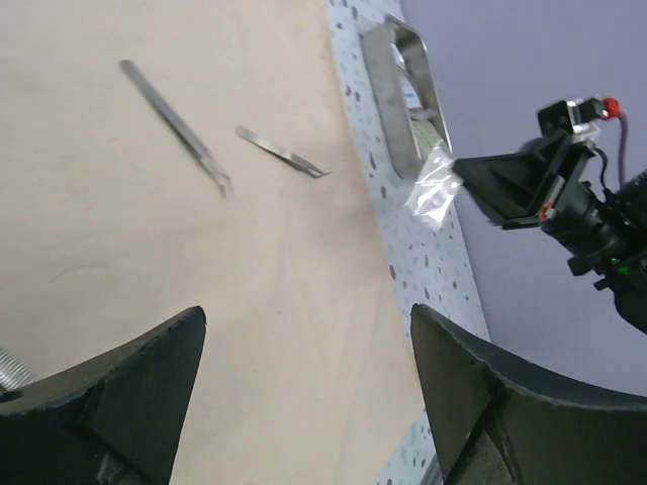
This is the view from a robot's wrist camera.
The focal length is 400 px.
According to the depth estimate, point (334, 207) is 43.4 centimetres from the camera.
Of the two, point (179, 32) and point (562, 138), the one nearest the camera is point (179, 32).
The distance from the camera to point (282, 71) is 40.4 centimetres.
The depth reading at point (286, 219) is 37.1 centimetres.
